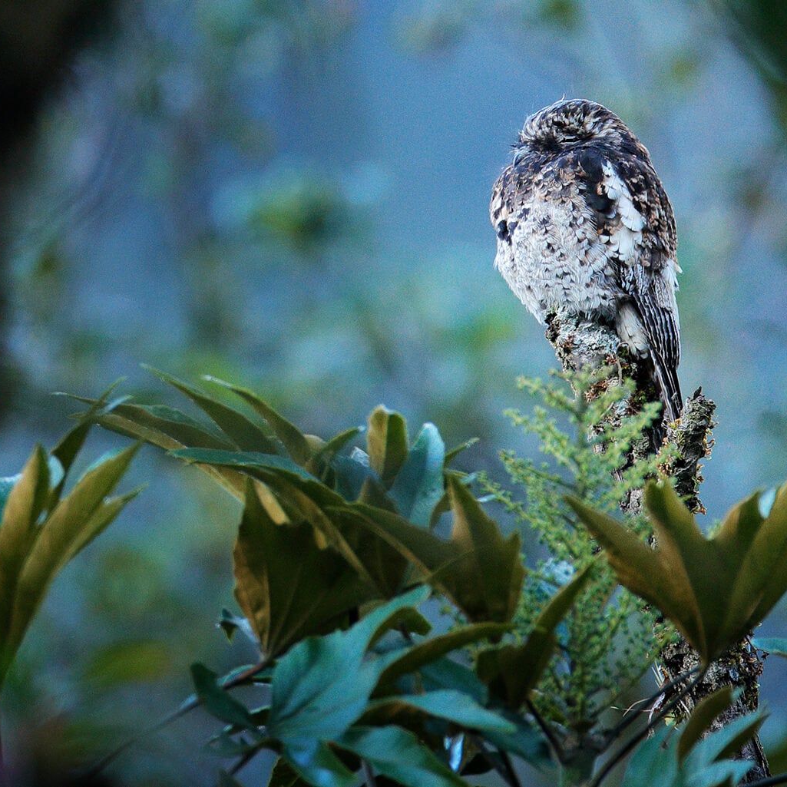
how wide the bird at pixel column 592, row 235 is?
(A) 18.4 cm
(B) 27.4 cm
A
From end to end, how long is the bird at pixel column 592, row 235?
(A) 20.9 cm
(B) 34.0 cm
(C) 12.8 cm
B
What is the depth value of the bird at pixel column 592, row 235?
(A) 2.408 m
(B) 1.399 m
B
